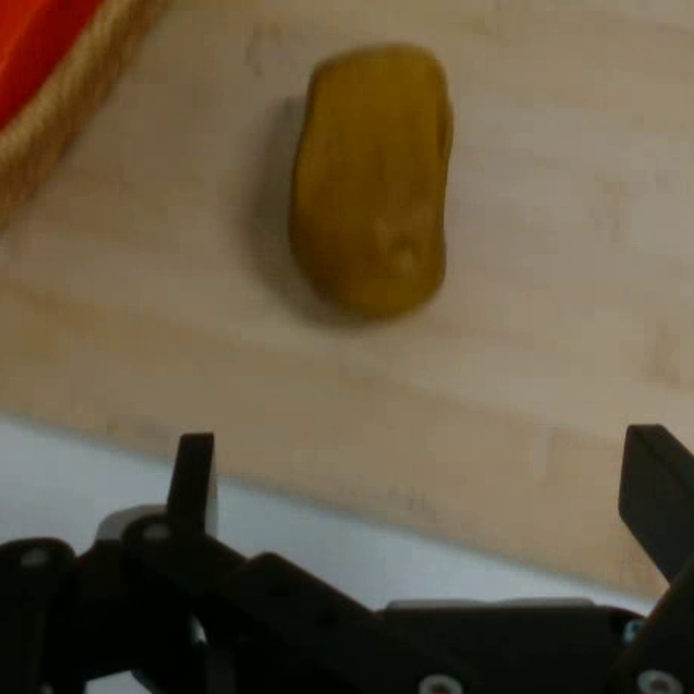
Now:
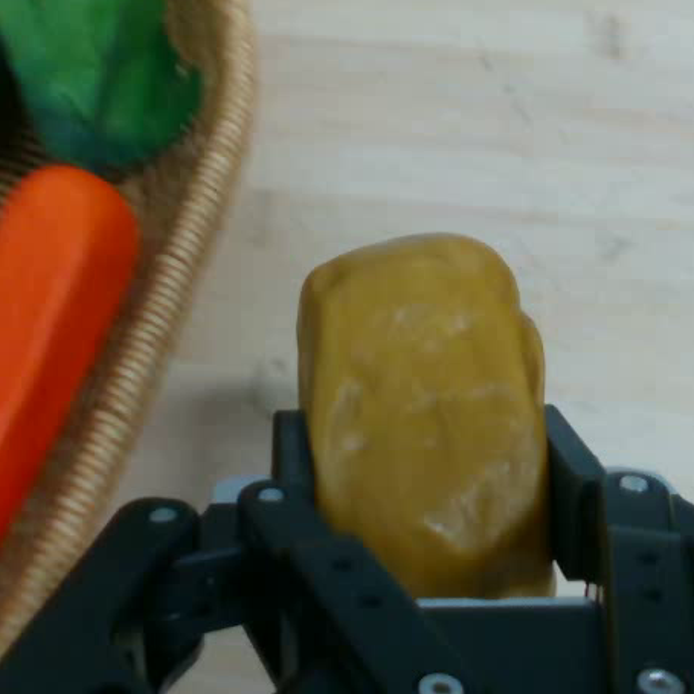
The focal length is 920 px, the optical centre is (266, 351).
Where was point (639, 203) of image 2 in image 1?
out of view
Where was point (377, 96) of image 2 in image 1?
out of view
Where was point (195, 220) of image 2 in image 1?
out of view
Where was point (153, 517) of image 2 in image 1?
on the gripper
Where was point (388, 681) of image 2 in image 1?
on the gripper
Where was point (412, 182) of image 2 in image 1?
out of view
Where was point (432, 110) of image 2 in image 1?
out of view
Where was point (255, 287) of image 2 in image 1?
out of view
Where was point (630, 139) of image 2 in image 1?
out of view
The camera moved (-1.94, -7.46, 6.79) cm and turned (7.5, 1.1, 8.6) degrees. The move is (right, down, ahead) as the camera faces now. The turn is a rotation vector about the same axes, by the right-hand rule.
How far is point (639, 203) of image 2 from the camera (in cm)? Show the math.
Match in image 1: out of view, so can't triangulate
Estimated depth: about 35.1 cm
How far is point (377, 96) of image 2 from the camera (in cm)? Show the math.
Match in image 1: out of view, so can't triangulate
Estimated depth: about 37.9 cm
